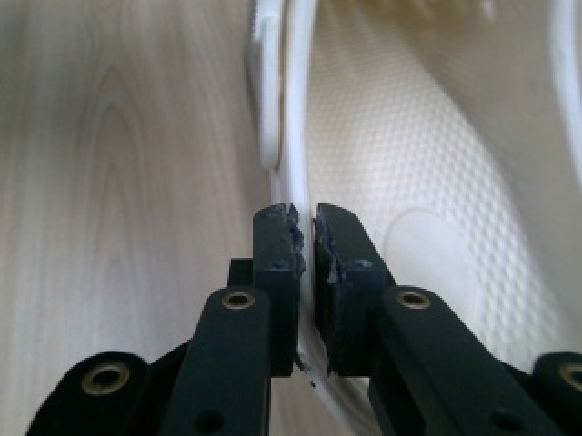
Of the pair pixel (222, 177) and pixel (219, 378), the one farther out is pixel (222, 177).
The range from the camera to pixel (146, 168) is 18 cm.
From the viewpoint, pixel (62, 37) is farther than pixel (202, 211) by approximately 6 cm.
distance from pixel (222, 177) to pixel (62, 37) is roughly 15 cm
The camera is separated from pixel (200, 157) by 18 cm.
